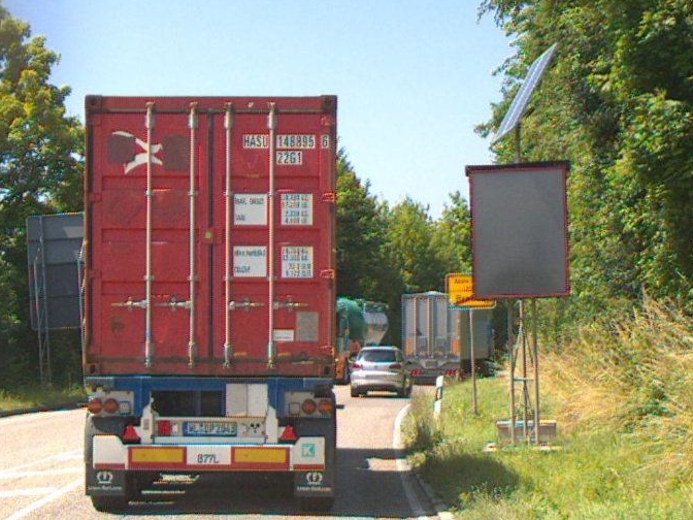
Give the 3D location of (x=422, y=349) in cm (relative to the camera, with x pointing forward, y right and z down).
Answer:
(7253, 330, 370)

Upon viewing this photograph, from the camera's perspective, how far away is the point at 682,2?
2532 cm

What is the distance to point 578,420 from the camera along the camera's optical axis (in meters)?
25.1

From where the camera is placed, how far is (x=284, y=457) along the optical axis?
15.2m

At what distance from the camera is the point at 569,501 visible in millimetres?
15307

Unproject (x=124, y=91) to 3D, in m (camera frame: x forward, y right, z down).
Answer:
(15.41, -2.06, -1.48)

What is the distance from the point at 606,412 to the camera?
22.8 metres

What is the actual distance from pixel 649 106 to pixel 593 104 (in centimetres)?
308

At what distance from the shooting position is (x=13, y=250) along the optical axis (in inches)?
2223

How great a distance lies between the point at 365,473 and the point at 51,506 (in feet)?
19.5

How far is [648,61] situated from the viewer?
2541 centimetres

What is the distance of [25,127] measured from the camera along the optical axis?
184 feet

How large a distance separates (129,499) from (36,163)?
40.6 metres

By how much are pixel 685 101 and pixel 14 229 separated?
33.9 meters

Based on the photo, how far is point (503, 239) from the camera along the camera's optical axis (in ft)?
80.0

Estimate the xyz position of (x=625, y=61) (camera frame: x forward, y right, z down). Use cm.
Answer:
(2533, 416, -282)

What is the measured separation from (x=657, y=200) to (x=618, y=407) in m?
4.97
